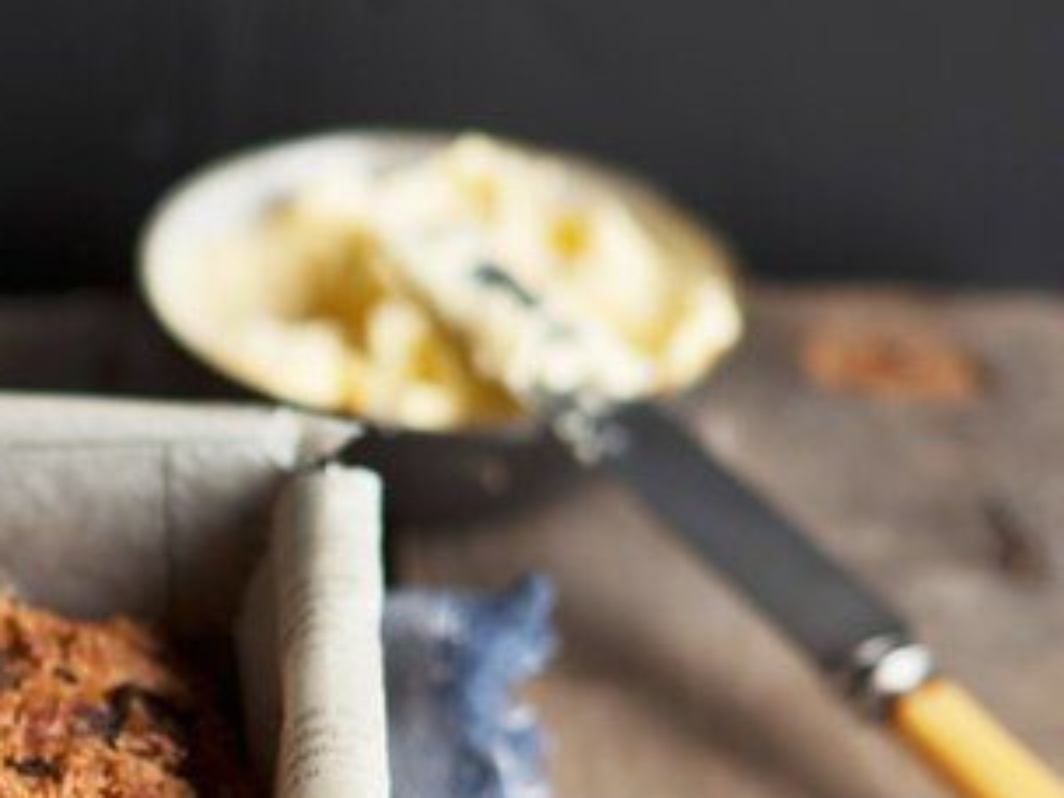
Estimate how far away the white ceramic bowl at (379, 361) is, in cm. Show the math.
Edge pixels: (139, 300), (745, 300)
Actual span ≈ 8.8 cm
Span in pixels = 745 - 139 = 606 px
Focal length ≈ 6360 px
Distance from the camera = focal length · actual span / span in pixels = 6360 · 8.8 / 606 = 92.4 cm
